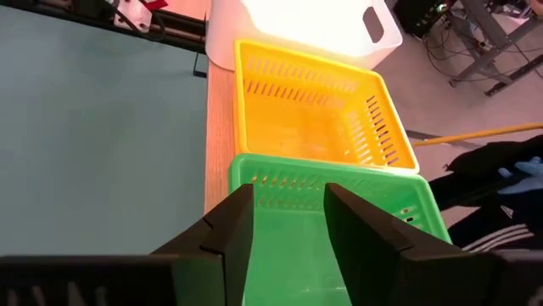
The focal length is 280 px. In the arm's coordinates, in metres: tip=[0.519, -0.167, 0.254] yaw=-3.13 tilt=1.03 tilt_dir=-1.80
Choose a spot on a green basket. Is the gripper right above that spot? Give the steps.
Green basket: at (293, 275)
Going straight down, the gripper lands at: (195, 297)
Offset right in the picture ≈ 0.050 m
Offset up in the picture ≈ -0.003 m
Picture right, in the arm's axes = (cos(yaw), sin(yaw)) = (cos(-3.13), sin(-3.13)) = (-1.000, -0.012)
Picture up, in the arm's axes = (-sin(yaw), cos(yaw)) = (0.012, -1.000)
Move = offset right × picture right + offset up × picture up = 0.050 × (-1.000, -0.012) + (-0.003) × (0.012, -1.000) = (-0.050, 0.002) m
New position = tip + move = (0.519, -0.167) + (-0.050, 0.002) = (0.469, -0.165) m
Length of the move = √((-0.050)² + 0.002²) = 0.050 m
Lined up (within 0.02 m)? 0.050 ≥ 0.02, so no
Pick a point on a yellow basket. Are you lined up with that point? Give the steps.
Yellow basket: at (316, 114)
Going straight down, the gripper lands at: (195, 297)
Offset right in the picture ≈ 0.078 m
Offset up in the picture ≈ 0.156 m
Picture right, in the arm's axes = (cos(yaw), sin(yaw)) = (cos(-3.13), sin(-3.13)) = (-1.000, -0.012)
Picture up, in the arm's axes = (-sin(yaw), cos(yaw)) = (0.012, -1.000)
Move = offset right × picture right + offset up × picture up = 0.078 × (-1.000, -0.012) + 0.156 × (0.012, -1.000) = (-0.076, -0.157) m
New position = tip + move = (0.519, -0.167) + (-0.076, -0.157) = (0.443, -0.324) m
Length of the move = √((-0.076)² + (-0.157)²) = 0.174 m
Lined up (within 0.02 m)? 0.174 ≥ 0.02, so no
